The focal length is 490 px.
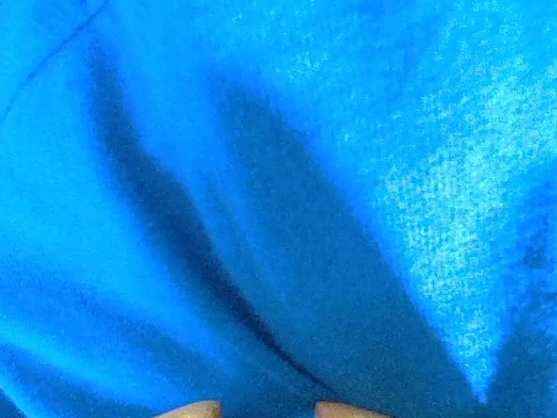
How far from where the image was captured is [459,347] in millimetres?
70

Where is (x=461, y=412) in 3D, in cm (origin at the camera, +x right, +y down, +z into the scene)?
(2.9, 3.2, 7.4)

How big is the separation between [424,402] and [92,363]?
0.069 metres

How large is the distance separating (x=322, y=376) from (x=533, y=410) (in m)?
0.033

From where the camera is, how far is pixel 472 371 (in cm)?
7.0

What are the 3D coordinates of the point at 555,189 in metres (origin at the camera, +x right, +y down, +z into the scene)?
(0.035, -0.002, 0.062)

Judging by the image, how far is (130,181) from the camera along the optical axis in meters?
0.090

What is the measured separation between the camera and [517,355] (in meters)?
0.070

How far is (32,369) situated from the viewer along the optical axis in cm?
10.8

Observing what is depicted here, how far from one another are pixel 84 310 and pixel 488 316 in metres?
0.080

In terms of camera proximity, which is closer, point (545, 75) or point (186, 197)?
point (545, 75)

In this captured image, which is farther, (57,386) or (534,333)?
(57,386)

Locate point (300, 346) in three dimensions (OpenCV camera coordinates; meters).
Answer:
(0.004, 0.024, 0.084)

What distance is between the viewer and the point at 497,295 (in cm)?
6.7

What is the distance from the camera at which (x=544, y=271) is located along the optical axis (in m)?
0.065

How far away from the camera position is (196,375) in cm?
9.3

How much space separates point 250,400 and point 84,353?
4.0cm

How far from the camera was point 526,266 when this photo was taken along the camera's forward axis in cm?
6.6
